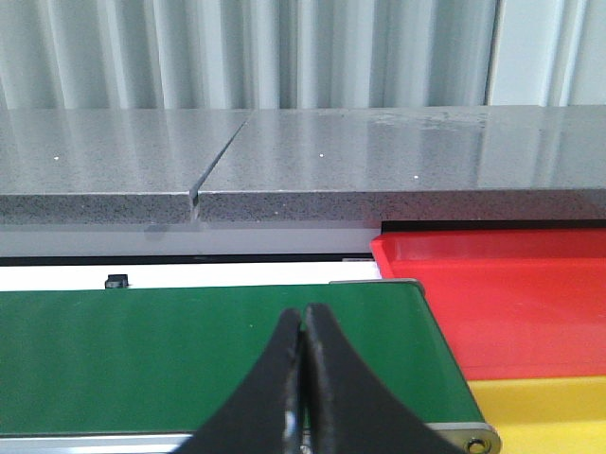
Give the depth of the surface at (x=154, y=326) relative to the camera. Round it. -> 13 inches
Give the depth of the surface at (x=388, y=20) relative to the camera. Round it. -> 40 inches
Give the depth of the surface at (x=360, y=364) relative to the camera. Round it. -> 3 inches
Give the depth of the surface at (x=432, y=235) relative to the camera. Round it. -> 21 inches
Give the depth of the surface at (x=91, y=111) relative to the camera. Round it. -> 41 inches
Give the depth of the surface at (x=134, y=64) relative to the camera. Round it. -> 41 inches
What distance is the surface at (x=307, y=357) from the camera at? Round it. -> 4 inches
